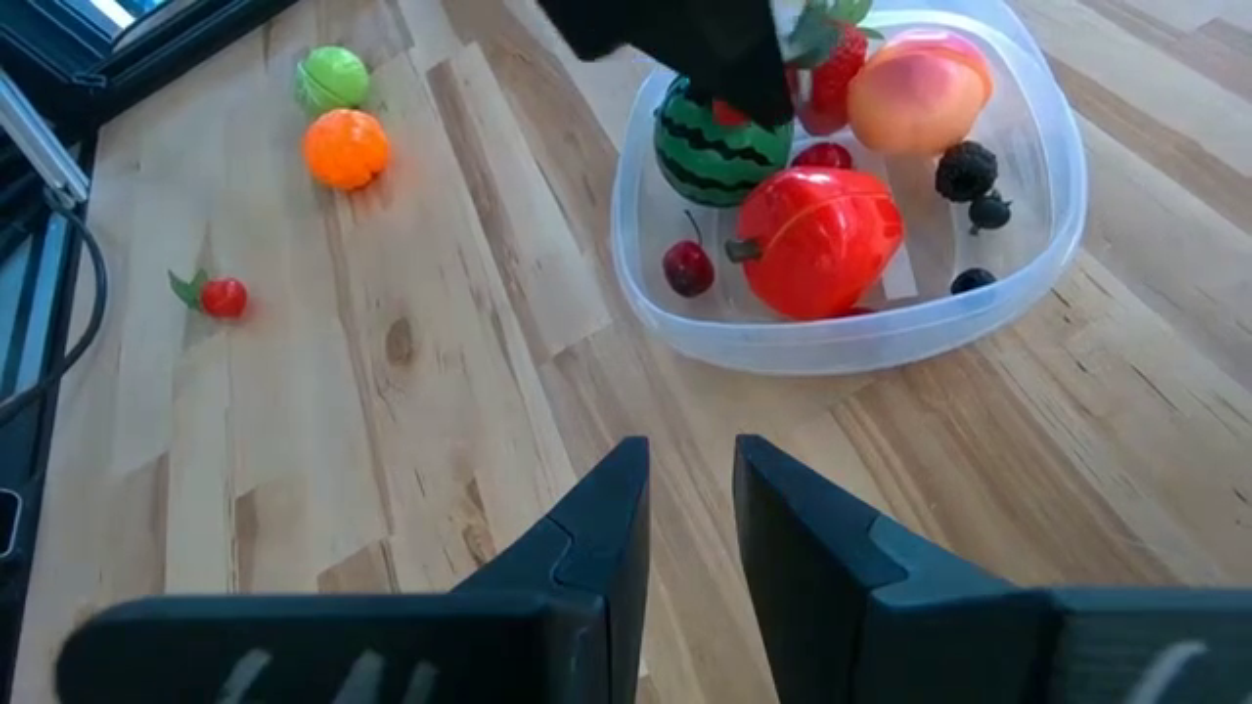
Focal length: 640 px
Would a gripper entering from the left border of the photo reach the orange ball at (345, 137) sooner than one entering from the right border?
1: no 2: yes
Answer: 2
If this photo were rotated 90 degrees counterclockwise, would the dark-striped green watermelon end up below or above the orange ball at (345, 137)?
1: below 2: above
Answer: 2
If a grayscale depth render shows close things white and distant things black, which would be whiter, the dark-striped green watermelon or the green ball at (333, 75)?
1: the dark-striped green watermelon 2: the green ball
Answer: 1
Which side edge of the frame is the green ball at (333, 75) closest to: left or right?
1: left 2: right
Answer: 1
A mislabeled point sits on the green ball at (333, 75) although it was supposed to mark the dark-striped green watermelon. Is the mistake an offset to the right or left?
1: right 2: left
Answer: 2
